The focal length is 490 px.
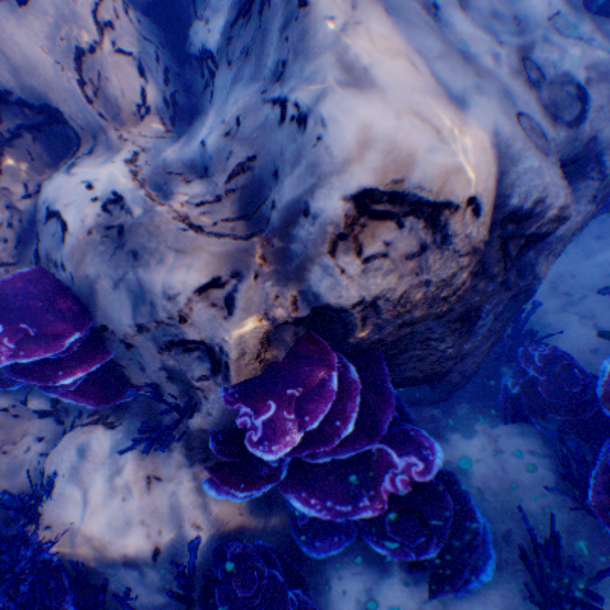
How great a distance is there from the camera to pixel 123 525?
3.11m

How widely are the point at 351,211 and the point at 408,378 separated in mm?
1548

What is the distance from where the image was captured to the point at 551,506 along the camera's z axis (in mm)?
3658

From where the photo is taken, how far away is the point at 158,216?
3.21m

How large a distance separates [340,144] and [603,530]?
312 cm

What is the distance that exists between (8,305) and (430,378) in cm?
320

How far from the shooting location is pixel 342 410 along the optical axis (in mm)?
3093

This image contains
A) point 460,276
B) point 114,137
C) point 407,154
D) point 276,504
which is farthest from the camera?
point 114,137

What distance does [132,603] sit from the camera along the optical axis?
2969mm

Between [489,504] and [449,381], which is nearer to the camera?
[489,504]

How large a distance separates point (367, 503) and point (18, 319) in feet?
8.96

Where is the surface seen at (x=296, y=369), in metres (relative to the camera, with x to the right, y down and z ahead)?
(-0.07, 0.42, 3.08)

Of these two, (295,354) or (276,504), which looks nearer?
(295,354)

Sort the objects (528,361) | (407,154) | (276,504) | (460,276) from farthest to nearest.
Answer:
(528,361)
(276,504)
(460,276)
(407,154)

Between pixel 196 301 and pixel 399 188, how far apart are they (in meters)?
1.31

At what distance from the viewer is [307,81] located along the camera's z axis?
3046mm

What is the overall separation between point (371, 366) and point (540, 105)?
7.67ft

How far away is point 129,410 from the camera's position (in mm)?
3566

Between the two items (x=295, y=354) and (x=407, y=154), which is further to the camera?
(x=295, y=354)

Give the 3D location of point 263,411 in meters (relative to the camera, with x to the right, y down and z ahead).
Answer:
(-0.27, 0.67, 2.95)

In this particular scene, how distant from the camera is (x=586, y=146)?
415 centimetres

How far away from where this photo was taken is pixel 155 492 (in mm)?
3227

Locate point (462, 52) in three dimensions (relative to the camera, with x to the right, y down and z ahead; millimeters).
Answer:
(1034, -1687, 3701)
